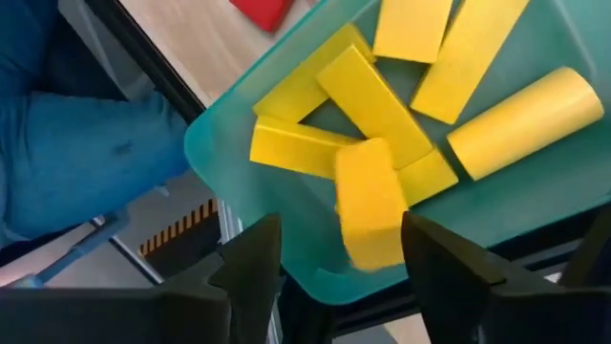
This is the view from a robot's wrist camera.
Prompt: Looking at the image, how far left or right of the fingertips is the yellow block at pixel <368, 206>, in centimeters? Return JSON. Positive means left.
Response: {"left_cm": -1.4}

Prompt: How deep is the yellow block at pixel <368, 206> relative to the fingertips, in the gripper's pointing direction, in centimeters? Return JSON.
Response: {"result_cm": 2.7}

